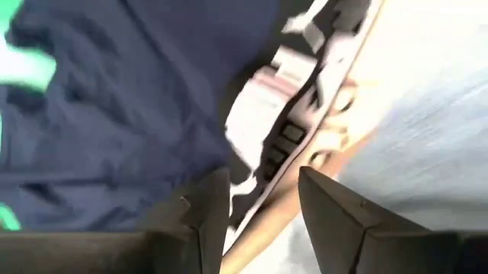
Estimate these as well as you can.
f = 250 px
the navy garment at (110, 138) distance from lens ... 203 millimeters
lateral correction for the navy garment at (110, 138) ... Left
